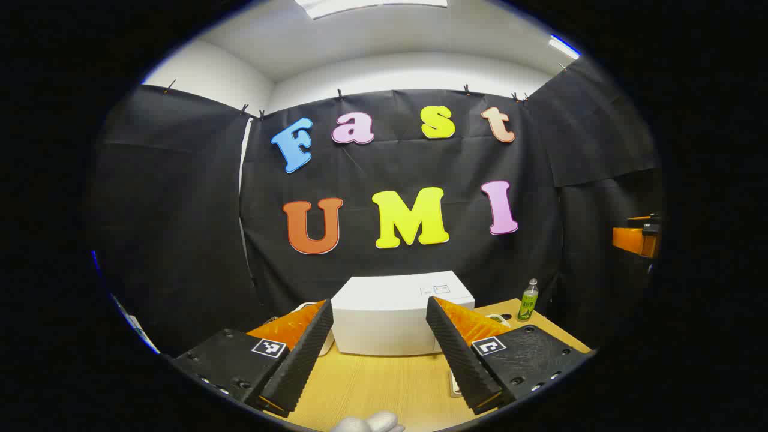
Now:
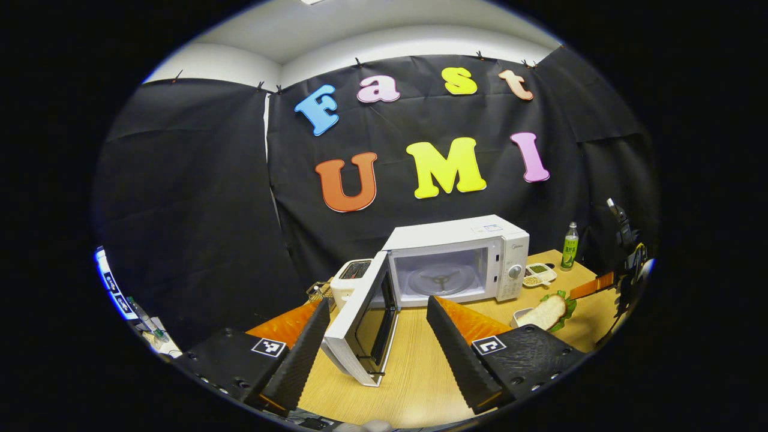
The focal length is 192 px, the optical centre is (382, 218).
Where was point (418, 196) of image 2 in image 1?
[379, 246]
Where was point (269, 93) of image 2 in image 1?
[251, 118]
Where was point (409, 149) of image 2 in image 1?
[375, 197]
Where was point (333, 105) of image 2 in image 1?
[308, 142]
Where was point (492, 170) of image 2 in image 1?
[457, 221]
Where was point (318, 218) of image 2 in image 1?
[283, 255]
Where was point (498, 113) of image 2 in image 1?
[472, 159]
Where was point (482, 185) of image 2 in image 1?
[445, 237]
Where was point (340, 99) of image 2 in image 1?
[315, 135]
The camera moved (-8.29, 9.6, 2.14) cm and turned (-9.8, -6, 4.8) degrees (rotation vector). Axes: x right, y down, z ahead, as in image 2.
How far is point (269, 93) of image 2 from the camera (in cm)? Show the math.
In image 1: (251, 118)
Lens distortion: too large to triangulate
Depth by eye ≈ 79.0 cm
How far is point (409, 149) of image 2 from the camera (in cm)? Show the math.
In image 1: (375, 197)
Lens distortion: too large to triangulate
Depth by eye ≈ 81.8 cm
